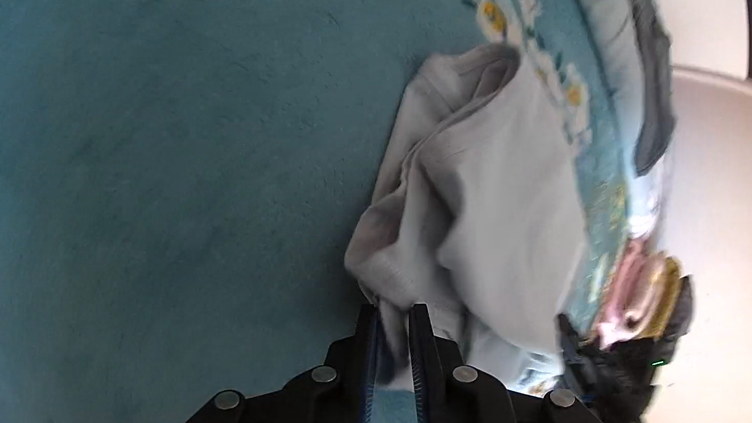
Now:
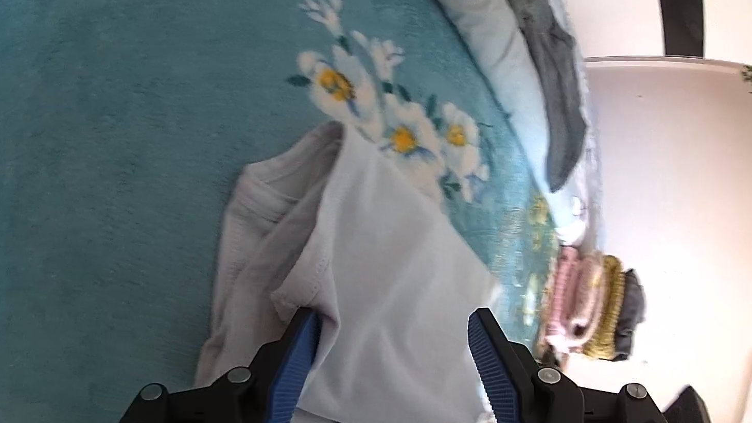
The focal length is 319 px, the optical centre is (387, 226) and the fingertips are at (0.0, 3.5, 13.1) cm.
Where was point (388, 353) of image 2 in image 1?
[521, 266]
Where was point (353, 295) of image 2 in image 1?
[509, 197]
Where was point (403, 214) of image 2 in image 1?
[550, 142]
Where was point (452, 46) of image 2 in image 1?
[576, 15]
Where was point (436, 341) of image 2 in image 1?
[549, 272]
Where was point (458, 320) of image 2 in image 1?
[564, 262]
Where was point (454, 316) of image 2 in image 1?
[562, 256]
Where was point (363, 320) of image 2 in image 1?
[511, 224]
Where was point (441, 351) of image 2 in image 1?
[552, 280]
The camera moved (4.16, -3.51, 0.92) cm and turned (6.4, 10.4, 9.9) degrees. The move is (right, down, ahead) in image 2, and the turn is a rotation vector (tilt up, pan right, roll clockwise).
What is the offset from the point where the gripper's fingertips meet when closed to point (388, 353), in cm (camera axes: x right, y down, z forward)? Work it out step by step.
Match in image 1: (521, 266)
Lens distortion: too large to triangulate
Depth ≈ 15.6 cm
Right of the camera ≈ 0.1 cm
Down from the camera ≈ 6.6 cm
Offset = (right, down, depth) - fingertips = (0.1, 6.6, 15.6) - (0.0, 3.5, 13.1) = (0.1, 3.1, 2.5) cm
Would the fingertips close on that exact spot? no
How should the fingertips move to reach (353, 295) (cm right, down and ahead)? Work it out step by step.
Match in image 1: (509, 197)
Lens distortion: small
Corrected for the turn = (509, 197) rotated by (-6.4, -10.4, -9.9) degrees = (443, 219)
Parallax in x = 443 - 353 = 90 px
Pixels from centre = 443 - 387 = 56 px
Depth = (focal length × move right - pixels from centre × move ahead) / parallax = (319 × 4.16 - 56 × 0.92) / 90 = (1327.04 - 51.52) / 90 = 1275.52 / 90 = 14.2 cm
Right of the camera = (x - centre x) × depth / focal length = (353 - 387) × 14.2 / 319 = -1.5 cm
Down from the camera = (y - centre y) × depth / focal length = (295 - 226) × 14.2 / 319 = 3.1 cm
Offset = (right, down, depth) - fingertips = (-1.5, 3.1, 14.2) - (0.0, 3.5, 13.1) = (-1.5, -0.4, 1.1) cm
Would the fingertips close on that exact spot? maybe
